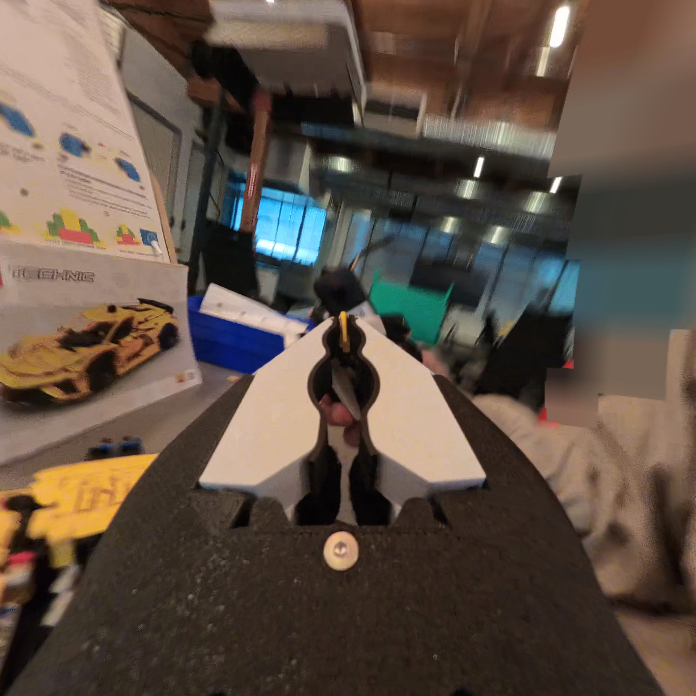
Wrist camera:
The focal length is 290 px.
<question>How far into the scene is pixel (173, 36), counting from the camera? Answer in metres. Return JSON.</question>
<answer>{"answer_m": 3.622}</answer>
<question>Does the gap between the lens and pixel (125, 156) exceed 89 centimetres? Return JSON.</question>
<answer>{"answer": false}</answer>
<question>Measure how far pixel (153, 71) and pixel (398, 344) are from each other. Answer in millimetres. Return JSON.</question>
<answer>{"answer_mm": 5483}</answer>
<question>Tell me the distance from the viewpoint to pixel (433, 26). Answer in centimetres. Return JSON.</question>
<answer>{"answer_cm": 279.6}</answer>
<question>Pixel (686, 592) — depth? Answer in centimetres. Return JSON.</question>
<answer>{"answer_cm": 26.2}</answer>
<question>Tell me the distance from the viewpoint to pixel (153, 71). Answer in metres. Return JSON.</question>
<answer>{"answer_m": 3.675}</answer>
